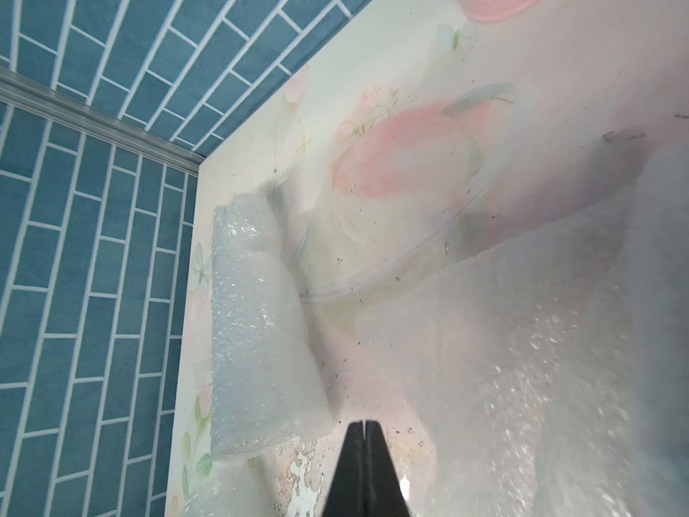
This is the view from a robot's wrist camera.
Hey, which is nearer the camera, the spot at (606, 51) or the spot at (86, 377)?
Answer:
The spot at (606, 51)
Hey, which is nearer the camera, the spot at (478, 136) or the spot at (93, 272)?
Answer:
The spot at (478, 136)
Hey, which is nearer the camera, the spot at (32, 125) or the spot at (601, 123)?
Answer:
The spot at (601, 123)
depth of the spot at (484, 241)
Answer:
About 8.0 inches
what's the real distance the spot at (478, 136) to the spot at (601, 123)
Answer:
About 2.9 inches
